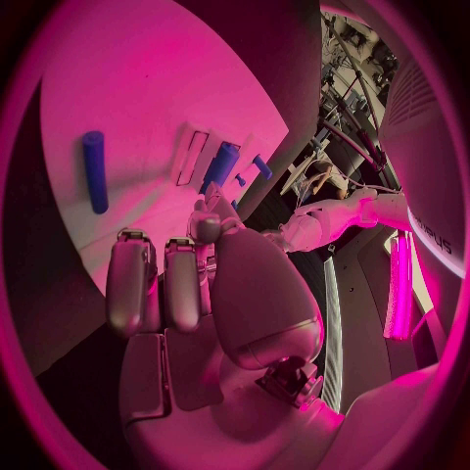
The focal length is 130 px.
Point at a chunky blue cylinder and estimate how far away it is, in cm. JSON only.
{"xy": [227, 156], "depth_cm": 13.1}
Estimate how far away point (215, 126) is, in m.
0.122
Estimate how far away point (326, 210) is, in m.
0.321
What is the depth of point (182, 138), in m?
0.104
